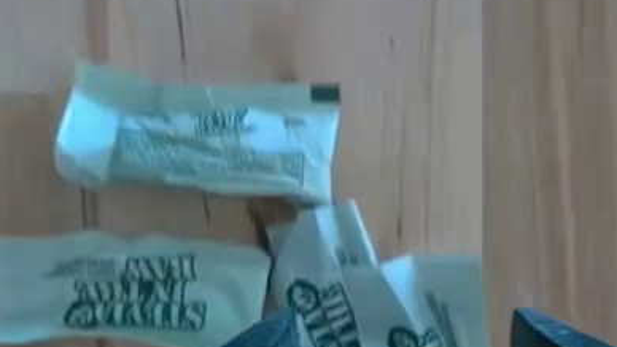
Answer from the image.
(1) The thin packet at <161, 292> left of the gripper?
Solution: Yes
